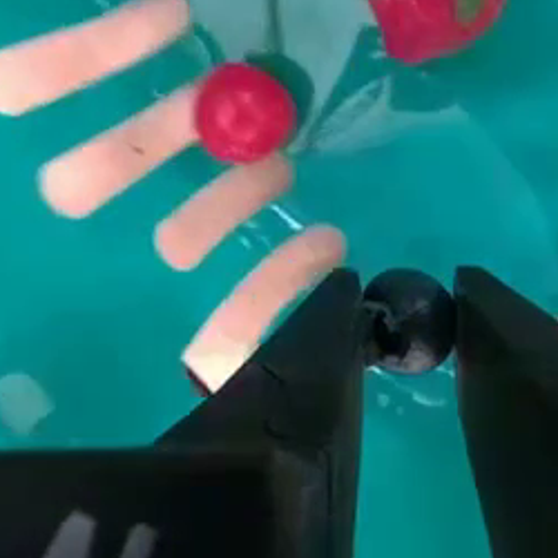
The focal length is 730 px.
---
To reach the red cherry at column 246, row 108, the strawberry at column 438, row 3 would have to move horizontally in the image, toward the left.
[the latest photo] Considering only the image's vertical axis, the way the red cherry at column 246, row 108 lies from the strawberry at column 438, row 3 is down.
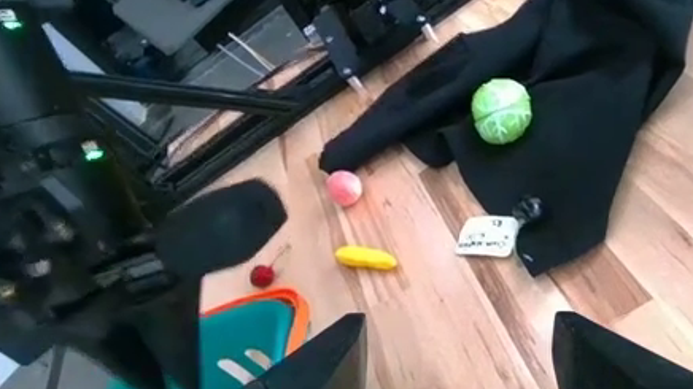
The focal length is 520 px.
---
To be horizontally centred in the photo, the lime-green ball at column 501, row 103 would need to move left.
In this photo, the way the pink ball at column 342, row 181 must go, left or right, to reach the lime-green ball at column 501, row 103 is right.
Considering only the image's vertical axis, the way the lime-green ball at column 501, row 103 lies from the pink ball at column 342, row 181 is up.
